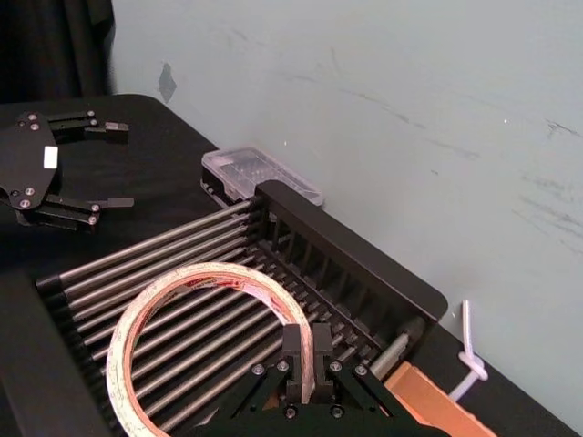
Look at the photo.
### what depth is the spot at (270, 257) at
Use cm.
That's 39.8 cm.

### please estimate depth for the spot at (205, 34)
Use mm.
About 569 mm.

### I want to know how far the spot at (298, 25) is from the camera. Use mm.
Its depth is about 421 mm.

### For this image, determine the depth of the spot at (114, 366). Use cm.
Depth: 16.3 cm.

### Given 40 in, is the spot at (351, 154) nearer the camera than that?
Yes

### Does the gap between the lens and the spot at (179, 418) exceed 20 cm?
Yes

